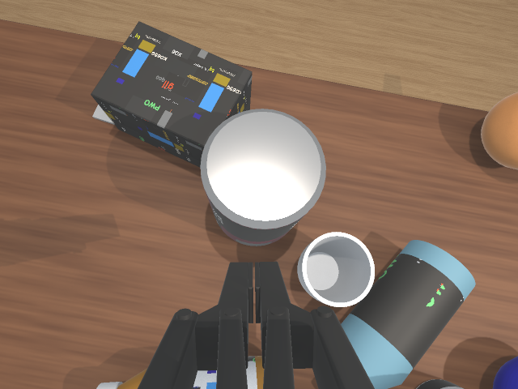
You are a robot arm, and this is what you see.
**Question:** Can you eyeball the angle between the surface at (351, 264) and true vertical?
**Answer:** 8 degrees

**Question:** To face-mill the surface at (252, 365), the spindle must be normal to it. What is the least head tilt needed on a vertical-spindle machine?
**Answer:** 62 degrees

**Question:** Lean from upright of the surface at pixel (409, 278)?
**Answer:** 48 degrees

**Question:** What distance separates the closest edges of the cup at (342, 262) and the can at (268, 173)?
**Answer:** 0.017 metres

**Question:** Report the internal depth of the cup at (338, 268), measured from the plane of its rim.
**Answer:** 0.057 metres

